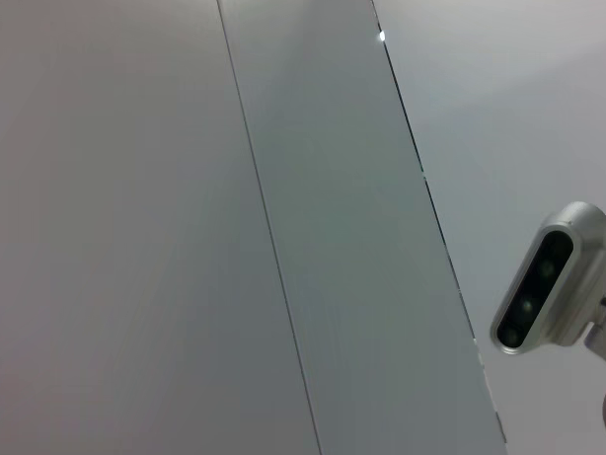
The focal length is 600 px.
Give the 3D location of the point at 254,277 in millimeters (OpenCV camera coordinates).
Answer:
(-48, 49, 583)

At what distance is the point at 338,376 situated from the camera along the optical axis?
0.628 m

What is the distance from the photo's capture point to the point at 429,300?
2.750ft

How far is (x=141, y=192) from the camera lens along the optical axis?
1.685 ft

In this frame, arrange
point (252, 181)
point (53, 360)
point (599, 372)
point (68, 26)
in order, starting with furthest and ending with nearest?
point (599, 372) → point (252, 181) → point (68, 26) → point (53, 360)

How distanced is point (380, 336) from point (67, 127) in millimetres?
420

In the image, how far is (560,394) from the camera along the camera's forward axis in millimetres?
823

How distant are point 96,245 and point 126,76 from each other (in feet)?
0.574

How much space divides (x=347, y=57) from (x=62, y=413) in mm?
675

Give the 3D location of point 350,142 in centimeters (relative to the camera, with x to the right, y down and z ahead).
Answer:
(6.6, -11.6, 82.4)

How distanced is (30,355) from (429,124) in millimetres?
721

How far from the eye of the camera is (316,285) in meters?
0.655

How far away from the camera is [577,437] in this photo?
2.640 feet

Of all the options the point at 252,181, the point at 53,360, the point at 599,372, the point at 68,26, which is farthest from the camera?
the point at 599,372

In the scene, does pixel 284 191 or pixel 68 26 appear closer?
pixel 68 26

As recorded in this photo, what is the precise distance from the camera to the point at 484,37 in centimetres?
90.2

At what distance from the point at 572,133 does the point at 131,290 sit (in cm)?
63.4

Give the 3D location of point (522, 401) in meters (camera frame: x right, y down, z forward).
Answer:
(0.306, 0.243, 0.850)

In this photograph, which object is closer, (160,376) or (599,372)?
(160,376)

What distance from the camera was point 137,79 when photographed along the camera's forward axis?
559 mm

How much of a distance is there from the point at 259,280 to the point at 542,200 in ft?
1.518

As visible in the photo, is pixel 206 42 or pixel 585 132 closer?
pixel 206 42

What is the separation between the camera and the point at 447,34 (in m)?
0.940
